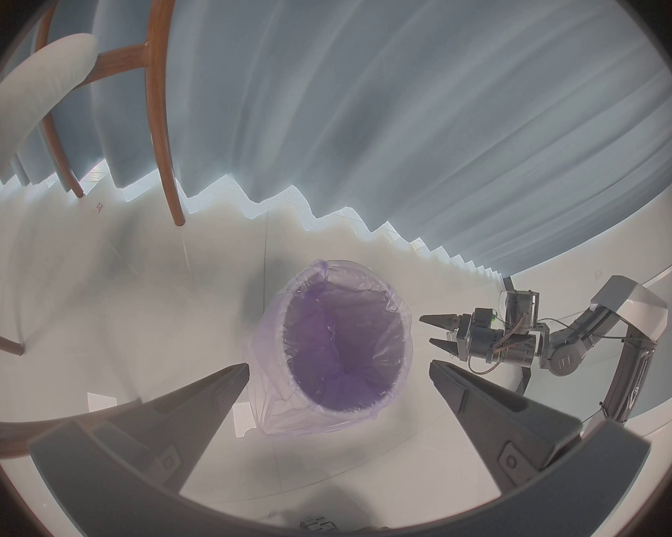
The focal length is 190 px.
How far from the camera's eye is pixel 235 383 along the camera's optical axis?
0.078 metres

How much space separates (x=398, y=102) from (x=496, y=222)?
69.4 centimetres

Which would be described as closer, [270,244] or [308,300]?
[308,300]

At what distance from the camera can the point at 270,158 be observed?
0.353 meters

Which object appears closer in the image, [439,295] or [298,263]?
[298,263]

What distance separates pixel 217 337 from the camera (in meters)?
0.356

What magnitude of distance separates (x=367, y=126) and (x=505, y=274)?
6.446ft

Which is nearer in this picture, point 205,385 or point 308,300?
point 205,385

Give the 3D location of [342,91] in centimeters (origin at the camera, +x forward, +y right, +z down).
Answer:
(30.3, 1.3, -35.4)

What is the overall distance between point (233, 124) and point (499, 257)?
146.2cm

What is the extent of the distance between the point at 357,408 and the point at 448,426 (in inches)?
28.71

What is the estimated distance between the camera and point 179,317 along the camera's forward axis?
327 mm

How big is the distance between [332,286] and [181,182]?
1.331 ft

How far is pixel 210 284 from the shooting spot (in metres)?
0.384

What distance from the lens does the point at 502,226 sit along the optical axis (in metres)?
0.694

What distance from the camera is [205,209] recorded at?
428 millimetres

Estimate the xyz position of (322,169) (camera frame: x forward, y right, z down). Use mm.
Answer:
(455, -33, -249)

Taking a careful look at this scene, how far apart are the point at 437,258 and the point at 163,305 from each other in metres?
1.082

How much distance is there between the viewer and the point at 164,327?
30.3 centimetres

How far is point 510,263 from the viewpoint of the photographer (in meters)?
1.206

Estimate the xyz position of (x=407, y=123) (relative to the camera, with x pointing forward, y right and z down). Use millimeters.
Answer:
(299, 134, -271)

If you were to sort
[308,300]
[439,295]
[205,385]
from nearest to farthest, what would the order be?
[205,385], [308,300], [439,295]

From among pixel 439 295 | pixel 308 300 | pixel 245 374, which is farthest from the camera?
pixel 439 295
